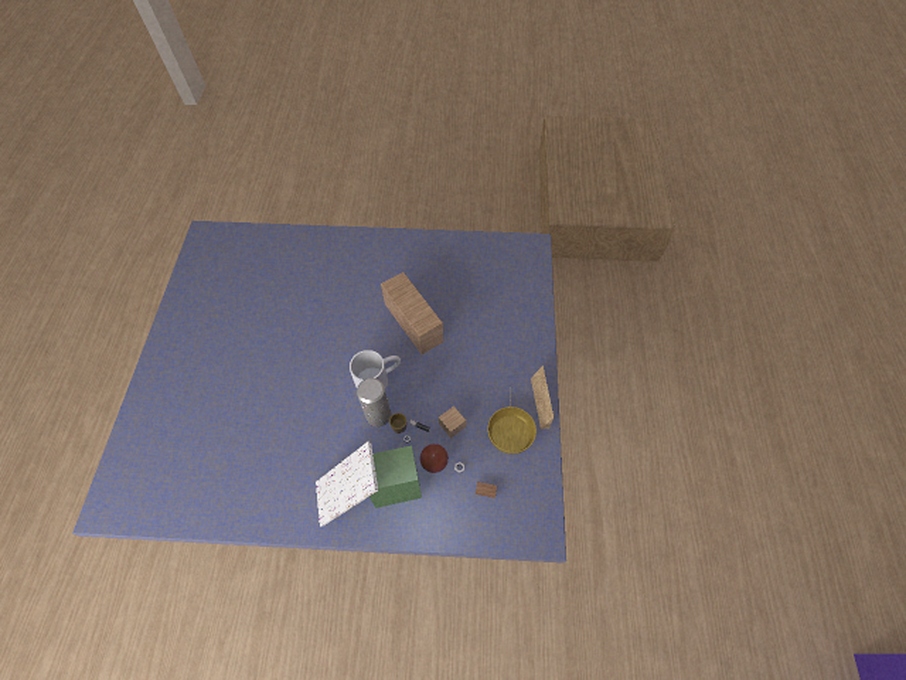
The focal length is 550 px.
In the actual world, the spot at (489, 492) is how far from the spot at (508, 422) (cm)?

15.6

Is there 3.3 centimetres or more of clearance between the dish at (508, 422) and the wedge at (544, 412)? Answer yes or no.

no

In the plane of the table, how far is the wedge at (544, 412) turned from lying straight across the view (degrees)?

84

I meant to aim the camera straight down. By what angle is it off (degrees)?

30

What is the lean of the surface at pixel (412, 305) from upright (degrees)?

90

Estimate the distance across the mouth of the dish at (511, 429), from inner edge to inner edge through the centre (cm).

9.5

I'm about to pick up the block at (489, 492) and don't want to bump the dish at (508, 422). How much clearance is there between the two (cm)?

6.8

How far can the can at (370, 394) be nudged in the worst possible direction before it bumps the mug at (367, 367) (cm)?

2.0

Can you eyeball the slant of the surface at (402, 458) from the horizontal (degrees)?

0

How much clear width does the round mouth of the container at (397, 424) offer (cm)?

3.1

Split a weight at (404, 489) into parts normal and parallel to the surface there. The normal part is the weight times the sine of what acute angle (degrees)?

1

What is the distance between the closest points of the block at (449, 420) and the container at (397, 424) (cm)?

6.5

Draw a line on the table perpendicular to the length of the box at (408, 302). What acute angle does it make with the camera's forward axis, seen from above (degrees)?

56

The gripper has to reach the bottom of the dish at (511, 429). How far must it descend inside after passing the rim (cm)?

2.5

